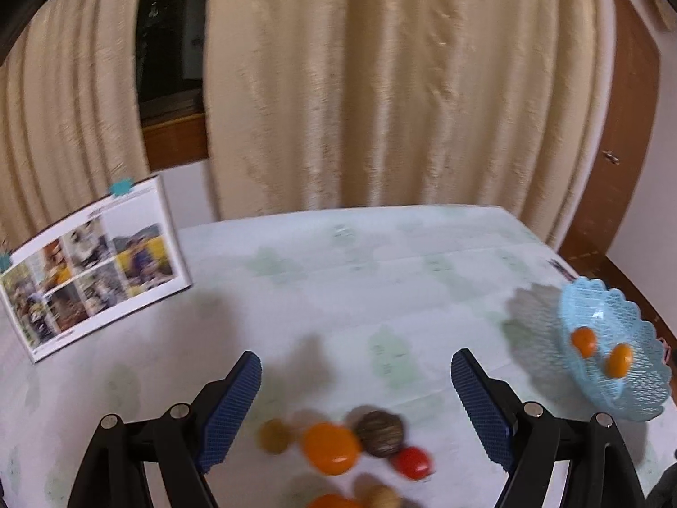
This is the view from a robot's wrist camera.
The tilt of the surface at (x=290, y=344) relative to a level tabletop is 0°.
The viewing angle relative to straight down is 53°.
